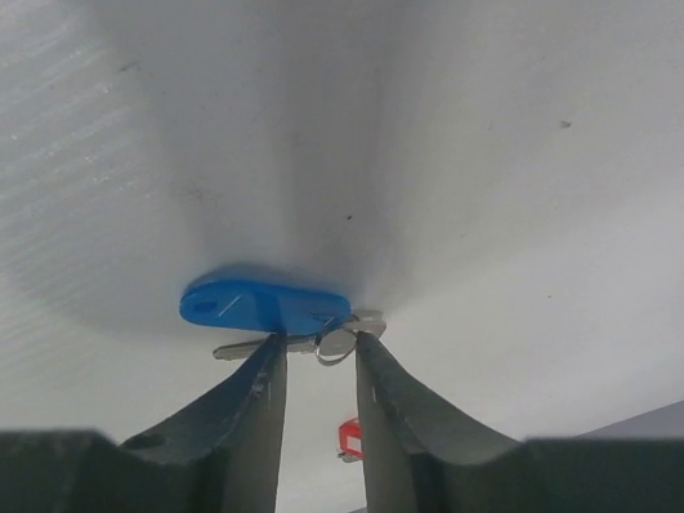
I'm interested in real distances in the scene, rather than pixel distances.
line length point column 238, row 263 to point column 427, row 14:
6.6 cm.
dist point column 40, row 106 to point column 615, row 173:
12.8 cm.
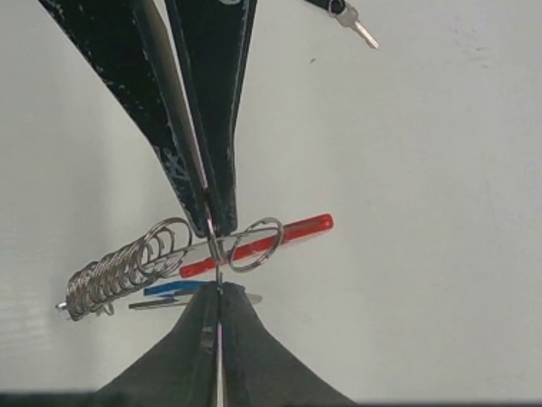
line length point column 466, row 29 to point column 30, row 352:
52.1 cm.
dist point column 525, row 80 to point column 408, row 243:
25.6 cm.
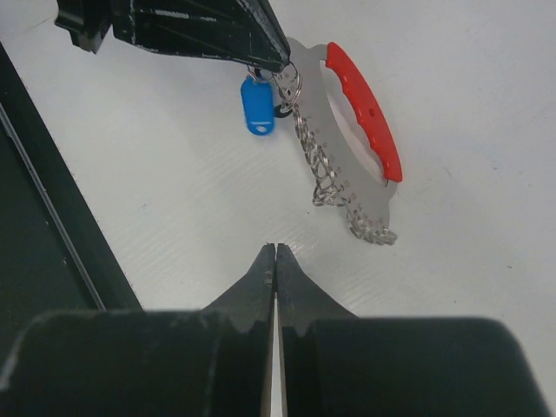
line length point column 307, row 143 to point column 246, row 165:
8.4 cm.
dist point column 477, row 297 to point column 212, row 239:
21.0 cm.
